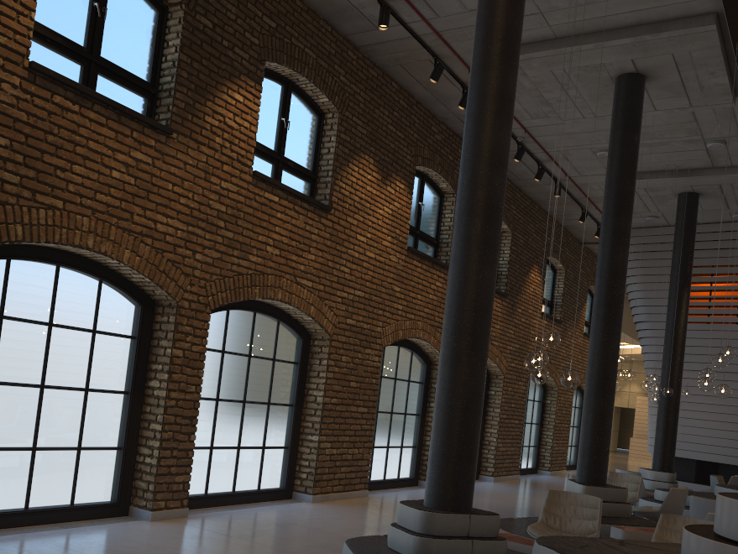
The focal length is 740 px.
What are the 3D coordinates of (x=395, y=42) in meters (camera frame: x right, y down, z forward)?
(0.34, -3.05, 10.13)

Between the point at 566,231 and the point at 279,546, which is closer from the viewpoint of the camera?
the point at 279,546

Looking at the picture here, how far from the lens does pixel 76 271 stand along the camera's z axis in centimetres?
688

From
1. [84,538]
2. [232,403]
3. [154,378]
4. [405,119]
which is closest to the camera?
[84,538]

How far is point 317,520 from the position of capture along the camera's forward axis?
8330mm

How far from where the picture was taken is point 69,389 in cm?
676

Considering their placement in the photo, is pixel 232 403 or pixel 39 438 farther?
pixel 232 403

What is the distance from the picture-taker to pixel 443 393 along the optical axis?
565 centimetres

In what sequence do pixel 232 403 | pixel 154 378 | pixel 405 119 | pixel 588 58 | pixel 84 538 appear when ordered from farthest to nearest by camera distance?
pixel 405 119, pixel 588 58, pixel 232 403, pixel 154 378, pixel 84 538

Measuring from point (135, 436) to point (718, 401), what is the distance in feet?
44.3

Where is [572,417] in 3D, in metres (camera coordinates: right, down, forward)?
(5.86, 4.06, 21.31)

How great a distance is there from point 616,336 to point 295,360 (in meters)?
4.15

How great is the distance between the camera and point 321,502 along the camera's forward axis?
31.8ft

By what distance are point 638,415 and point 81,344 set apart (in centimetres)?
3254

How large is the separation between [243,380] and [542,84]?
18.9ft

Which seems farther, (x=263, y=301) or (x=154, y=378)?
(x=263, y=301)

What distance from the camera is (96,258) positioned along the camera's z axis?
6850 mm

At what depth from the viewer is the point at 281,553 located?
6425 millimetres

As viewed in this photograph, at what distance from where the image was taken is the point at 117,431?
726cm

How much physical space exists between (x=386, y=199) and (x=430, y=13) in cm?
272

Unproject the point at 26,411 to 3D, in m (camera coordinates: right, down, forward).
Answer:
(-3.05, 1.19, 6.40)

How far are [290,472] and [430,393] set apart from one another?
4120 millimetres

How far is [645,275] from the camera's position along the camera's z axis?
58.4 ft
